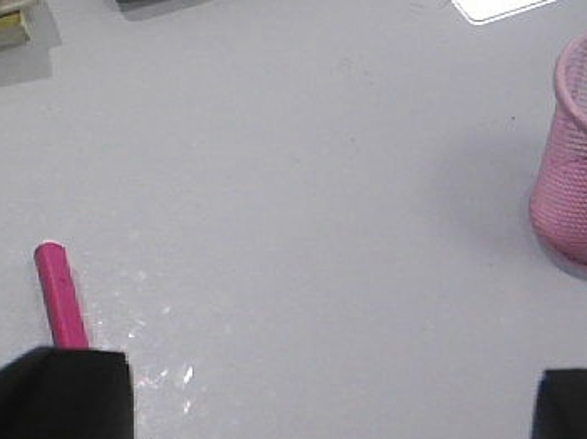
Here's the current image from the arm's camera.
Say the depth of the surface at (290,47). Report lengths in cm. 54.9
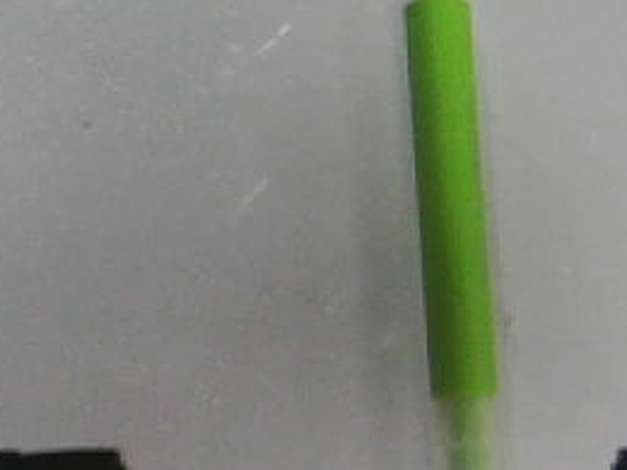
Say the depth of the surface at (608,425). Report lengths in cm. 27.6
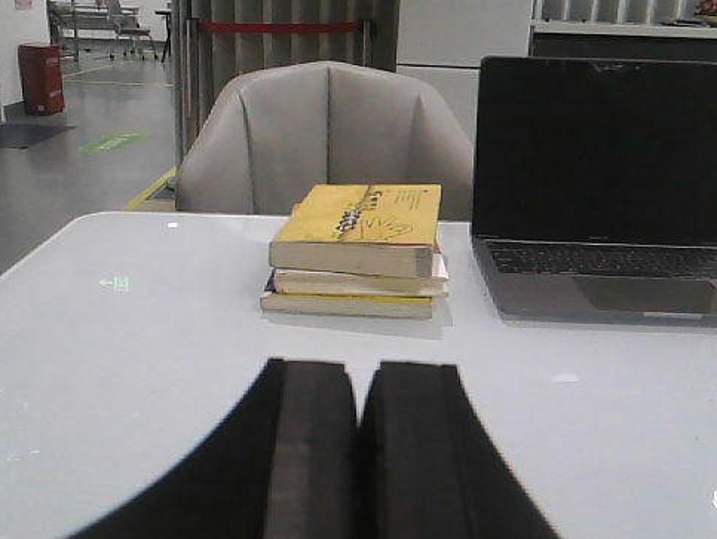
Say the depth of the surface at (351,85). Report lengths in cm. 117.6
